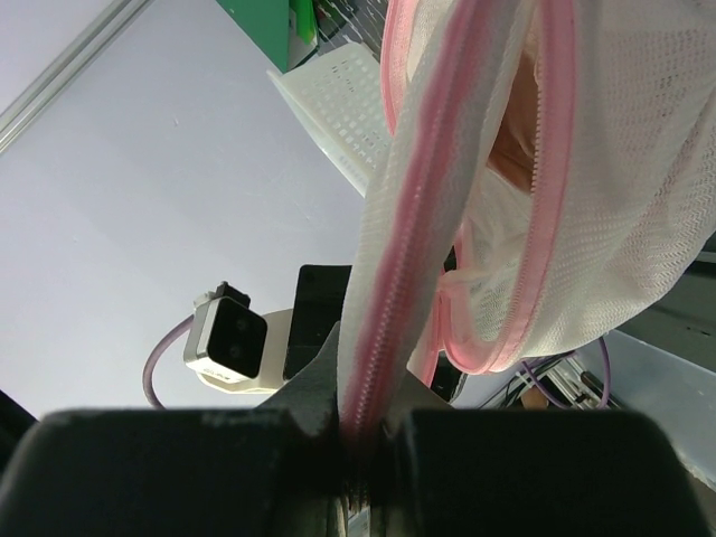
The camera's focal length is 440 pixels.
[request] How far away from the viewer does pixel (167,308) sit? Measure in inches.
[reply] 34.3 inches.
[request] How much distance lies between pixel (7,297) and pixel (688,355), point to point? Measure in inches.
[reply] 43.3 inches.
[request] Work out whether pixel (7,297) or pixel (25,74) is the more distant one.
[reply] Pixel (7,297).
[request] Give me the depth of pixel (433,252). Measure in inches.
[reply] 3.2 inches.
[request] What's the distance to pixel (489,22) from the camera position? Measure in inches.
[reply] 2.9 inches.
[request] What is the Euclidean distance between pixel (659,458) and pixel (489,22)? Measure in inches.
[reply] 2.8 inches.
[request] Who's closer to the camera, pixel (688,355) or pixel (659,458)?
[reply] Pixel (659,458).
